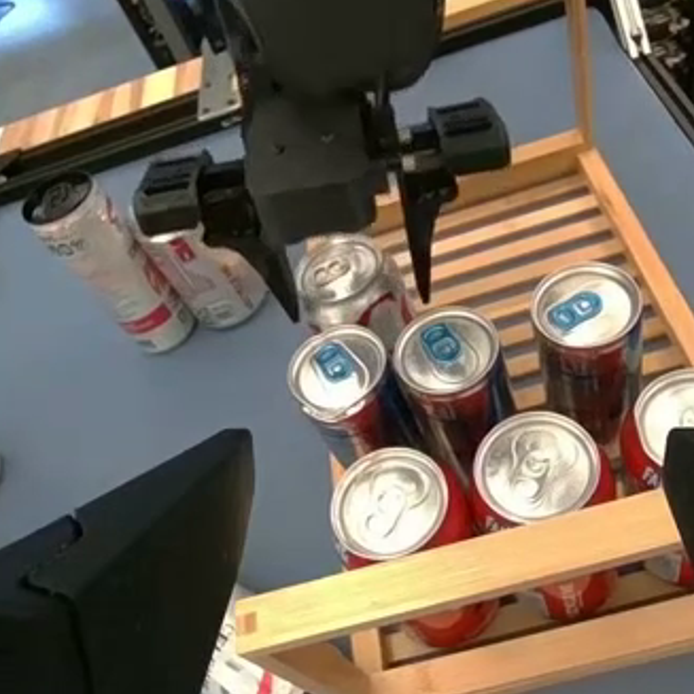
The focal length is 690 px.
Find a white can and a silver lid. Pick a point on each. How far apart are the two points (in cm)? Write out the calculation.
White can: pixel (71, 213), depth ≈ 50.9 cm
Silver lid: pixel (538, 463), depth ≈ 29.8 cm
Gap in the image plane ≈ 33.7 cm
Depth gap = 50.9 − 29.8 = 21.1 cm
Total distance = √(gap in the image plane² + depth gap²) = √(33.7² + 21.1²) = 39.8 cm
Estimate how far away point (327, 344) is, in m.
0.35
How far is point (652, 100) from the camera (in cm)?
63.7
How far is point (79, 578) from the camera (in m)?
0.06
